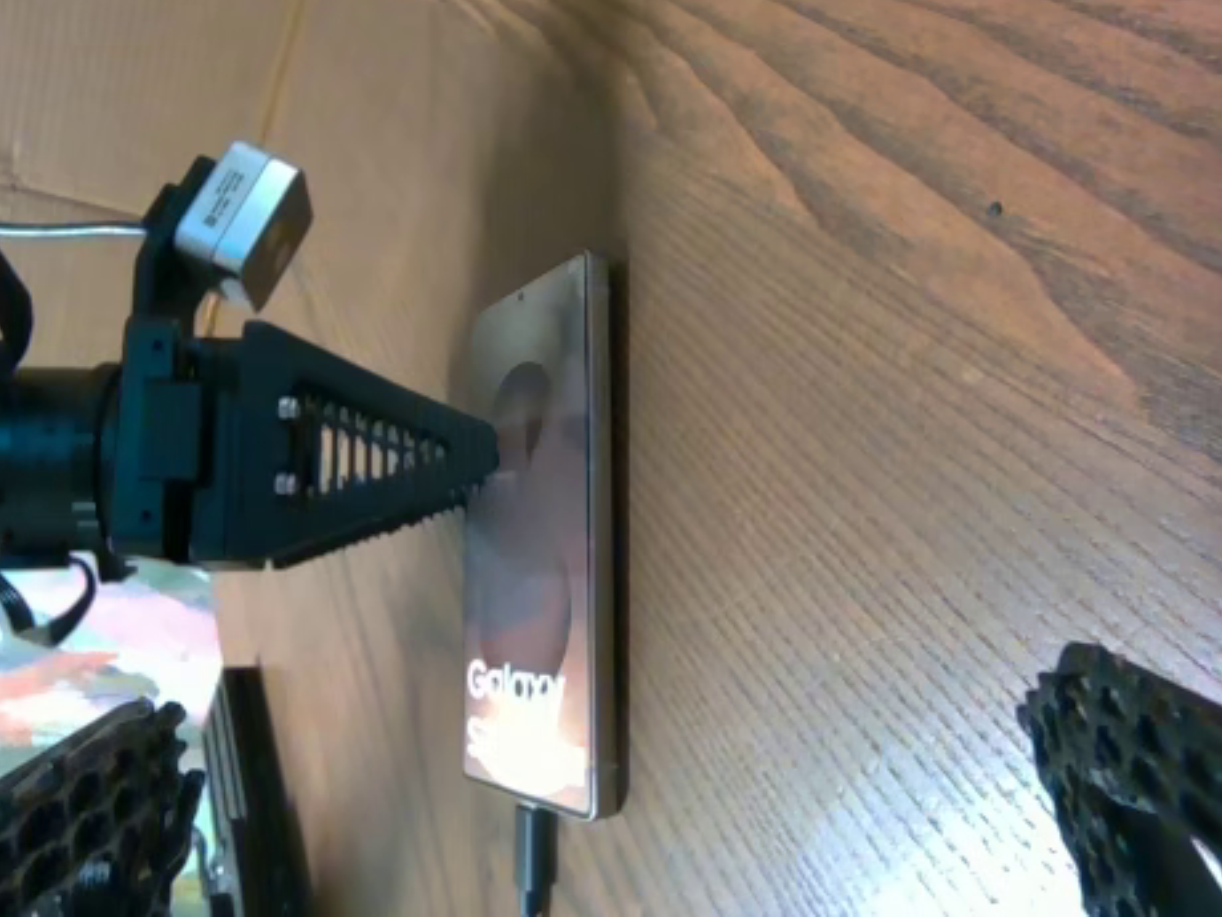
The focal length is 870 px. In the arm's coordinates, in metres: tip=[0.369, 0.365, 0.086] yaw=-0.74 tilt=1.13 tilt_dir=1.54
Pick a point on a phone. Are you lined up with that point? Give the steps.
Phone: at (540, 368)
Where the gripper would land if it went straight down: (1012, 743)
Offset right in the picture ≈ -0.127 m
Offset up in the picture ≈ 0.108 m
Picture right, in the arm's axes = (cos(yaw), sin(yaw)) = (cos(-0.74), sin(-0.74)) = (0.738, -0.674)
Picture up, in the arm's axes = (-sin(yaw), cos(yaw)) = (0.674, 0.738)
Move = offset right × picture right + offset up × picture up = -0.127 × (0.738, -0.674) + 0.108 × (0.674, 0.738) = (-0.021, 0.165) m
Target = tip + move = (0.369, 0.365) + (-0.021, 0.165) = (0.348, 0.530) m
Distance to move = √((-0.021)² + 0.165²) = 0.166 m
Lined up (within 0.02 m)? 0.166 ≥ 0.02, so no
